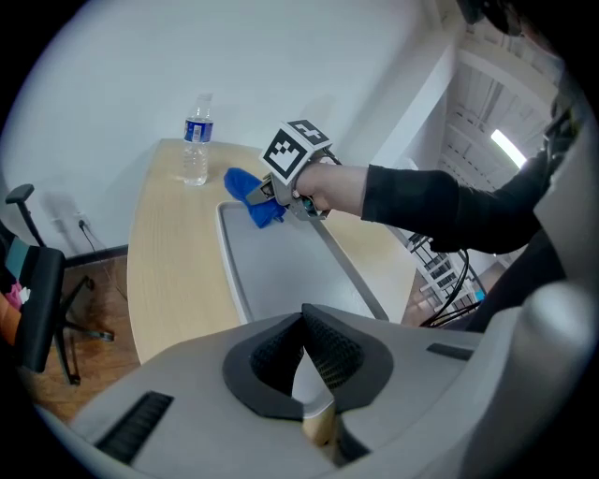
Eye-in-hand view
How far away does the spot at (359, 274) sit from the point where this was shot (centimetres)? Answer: Roughly 32.0 cm.
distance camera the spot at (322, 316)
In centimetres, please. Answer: Roughly 8.6 cm.
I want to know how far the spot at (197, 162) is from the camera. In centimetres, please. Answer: Roughly 27.6 cm.
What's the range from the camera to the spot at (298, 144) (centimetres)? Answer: Roughly 16.0 cm.
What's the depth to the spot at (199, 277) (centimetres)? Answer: Roughly 18.7 cm.
